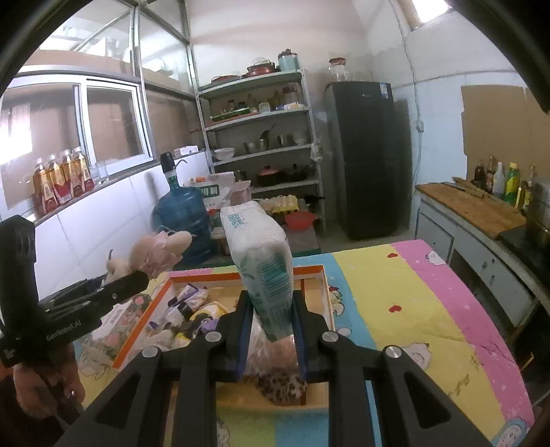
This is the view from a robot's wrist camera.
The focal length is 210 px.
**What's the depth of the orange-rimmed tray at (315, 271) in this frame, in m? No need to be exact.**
0.34 m

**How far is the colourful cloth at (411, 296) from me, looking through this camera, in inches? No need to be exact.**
11 in

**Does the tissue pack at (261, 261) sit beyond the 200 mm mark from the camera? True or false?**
False

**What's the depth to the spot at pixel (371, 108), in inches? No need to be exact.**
54 in

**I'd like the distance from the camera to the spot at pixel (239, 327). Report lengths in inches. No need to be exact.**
3 in

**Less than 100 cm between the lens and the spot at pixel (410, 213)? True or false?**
False

